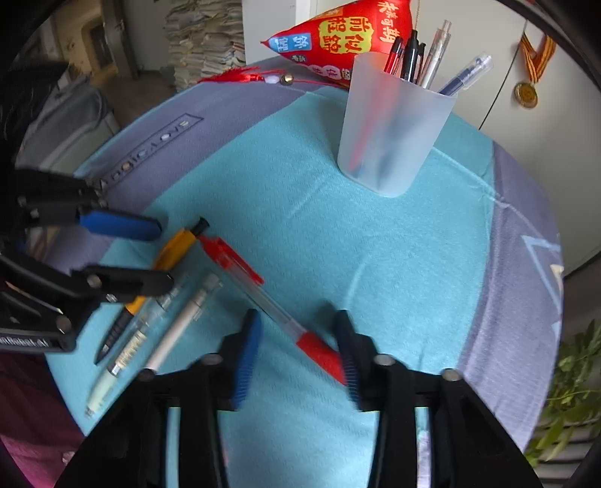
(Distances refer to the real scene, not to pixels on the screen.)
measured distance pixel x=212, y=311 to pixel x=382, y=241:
11.9 centimeters
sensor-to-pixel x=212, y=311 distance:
12.5 centimeters
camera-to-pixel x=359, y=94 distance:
11.3 centimeters
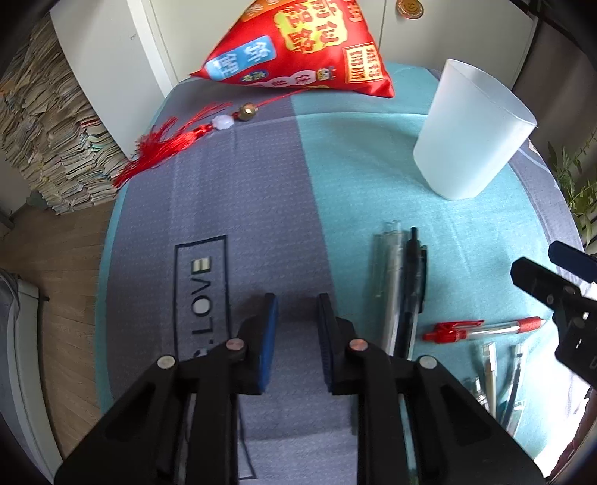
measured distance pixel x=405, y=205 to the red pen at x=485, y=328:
11.1 centimeters
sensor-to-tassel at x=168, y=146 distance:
17.6 centimeters
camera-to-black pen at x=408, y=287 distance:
12.3 centimeters
